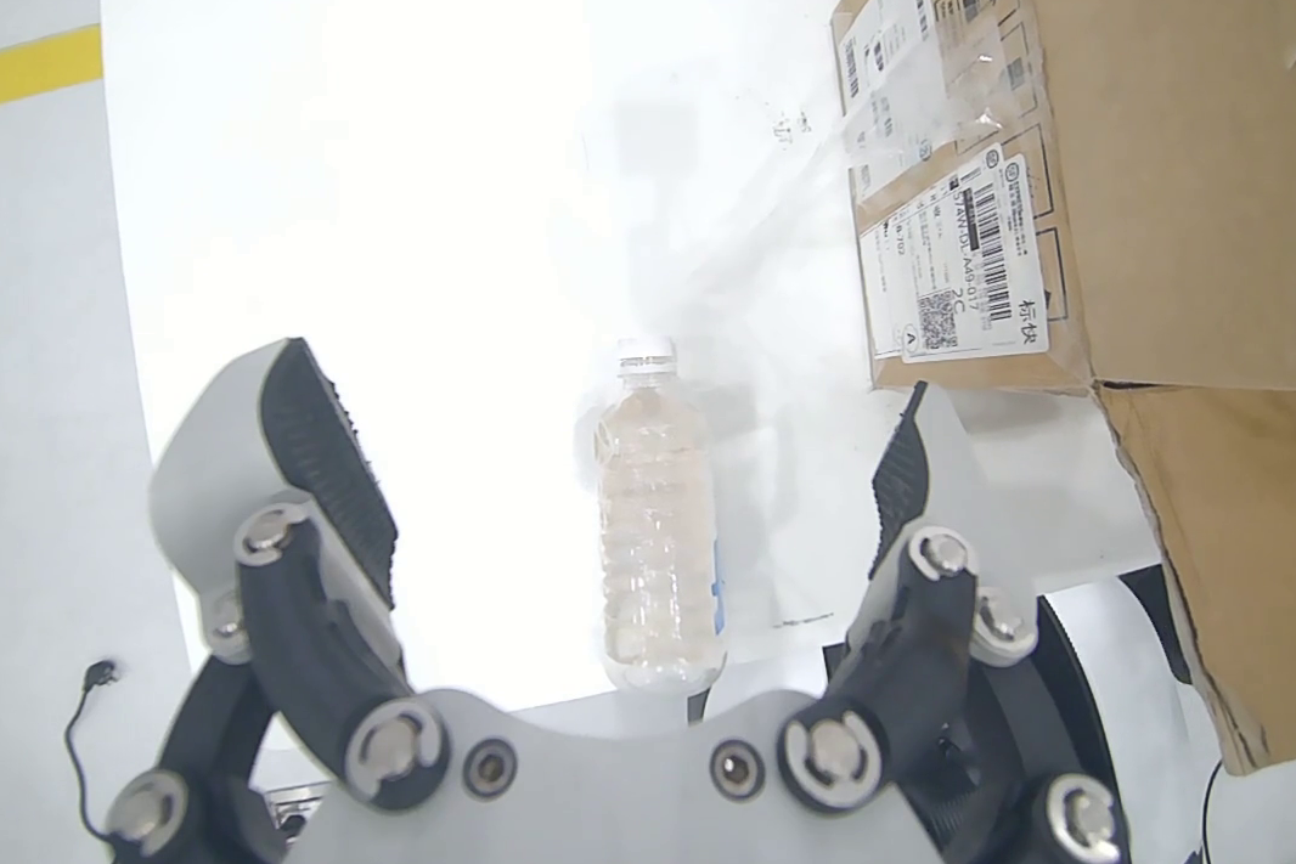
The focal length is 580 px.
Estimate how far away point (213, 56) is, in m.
0.338
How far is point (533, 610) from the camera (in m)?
0.339
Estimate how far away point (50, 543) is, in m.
0.331
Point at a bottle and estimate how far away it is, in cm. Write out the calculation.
Position in the image: (665, 641)
Edges: (652, 337), (666, 691)
Size in the image = sqrt((666 - 652)**2 + (691 - 337)**2) = 354 px
Actual size ~ 17.0 cm
Depth = focal length * actual size / size in the image = 580 * 17.0 / 354 = 27.9 cm
